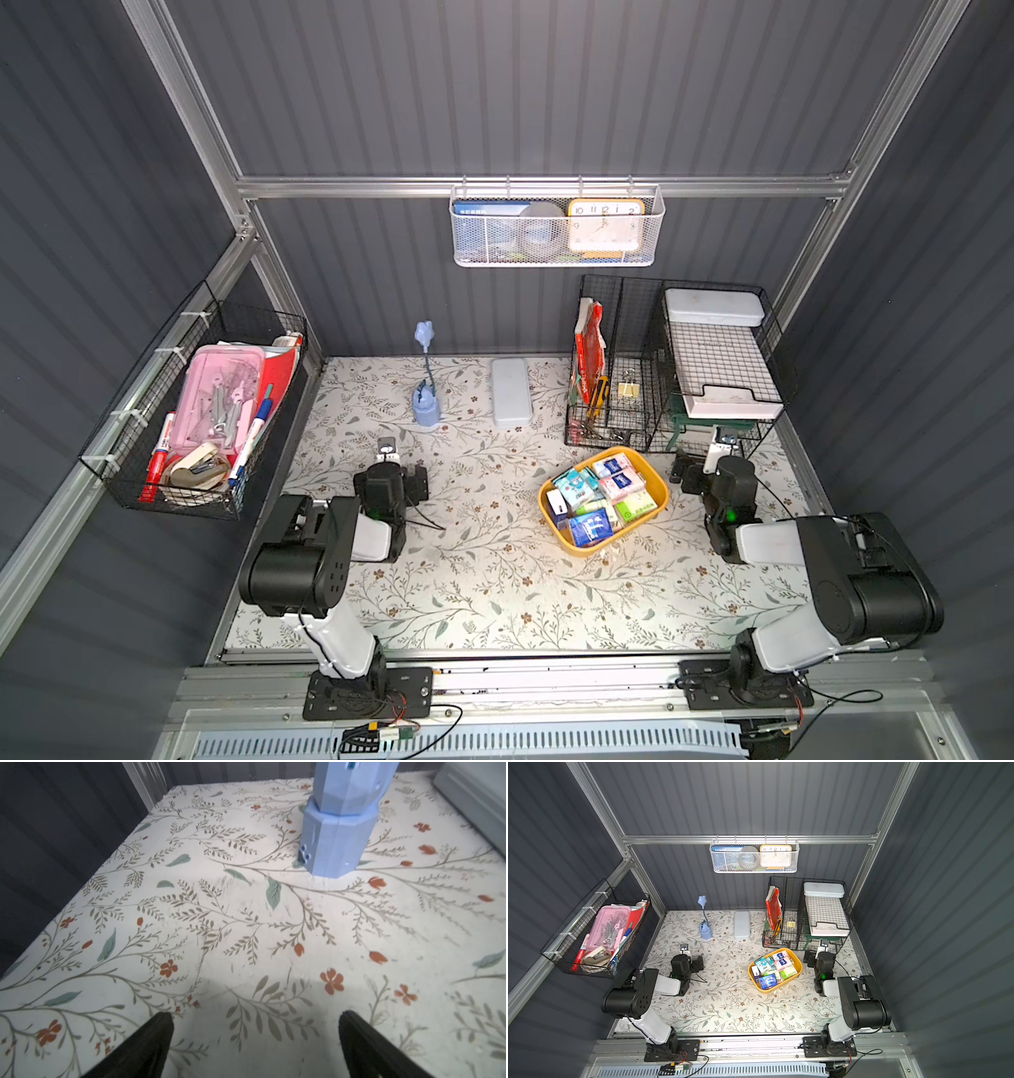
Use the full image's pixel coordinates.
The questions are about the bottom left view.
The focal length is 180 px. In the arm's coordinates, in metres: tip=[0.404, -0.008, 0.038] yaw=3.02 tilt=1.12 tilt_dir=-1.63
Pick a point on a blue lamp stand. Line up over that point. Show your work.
Blue lamp stand: at (339, 833)
Spot straight below the gripper: (257, 1027)
Gap right in the image ≈ 0.075 m
Gap up in the image ≈ 0.122 m
Image right, in the arm's axes = (cos(yaw), sin(yaw)) = (cos(3.02), sin(3.02)) = (-0.993, 0.121)
Image up, in the arm's axes = (-sin(yaw), cos(yaw)) = (-0.121, -0.993)
Move = gap right · image right + gap up · image up = 0.075 · (-0.993, 0.121) + 0.122 · (-0.121, -0.993) = (-0.089, -0.112) m
Target = tip + move = (0.404, -0.008) + (-0.089, -0.112) = (0.315, -0.120) m
Distance to move = √((-0.089)² + (-0.112)²) = 0.143 m
Lined up already (within 0.02 m)? 0.143 ≥ 0.02, so no
